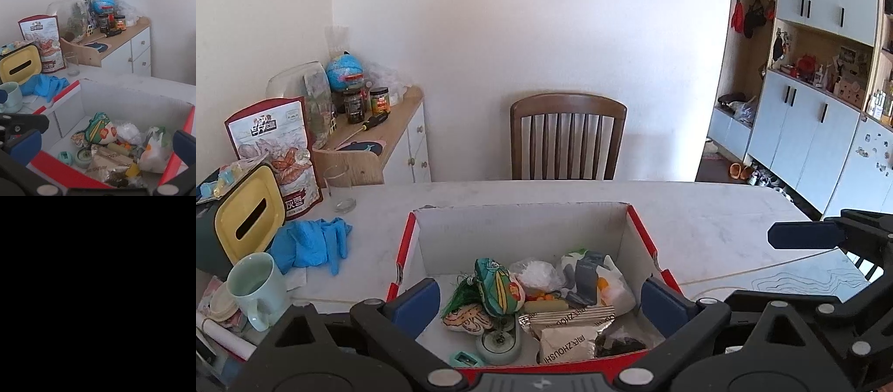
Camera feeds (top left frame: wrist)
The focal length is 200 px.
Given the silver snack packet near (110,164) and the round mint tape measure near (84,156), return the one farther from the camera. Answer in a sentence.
Between the silver snack packet near (110,164) and the round mint tape measure near (84,156), the greater distance from the camera belongs to the round mint tape measure.
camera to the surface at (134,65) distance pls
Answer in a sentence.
The camera is separated from the surface at (134,65) by 112.5 cm.
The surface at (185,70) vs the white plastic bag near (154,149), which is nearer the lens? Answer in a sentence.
From the camera's viewpoint, the closer of the surface at (185,70) and the white plastic bag near (154,149) is the white plastic bag near (154,149).
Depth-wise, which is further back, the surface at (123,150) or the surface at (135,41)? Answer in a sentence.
Given the surface at (123,150) and the surface at (135,41), the farther one from the lens is the surface at (135,41).
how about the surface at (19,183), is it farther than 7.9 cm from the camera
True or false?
False.
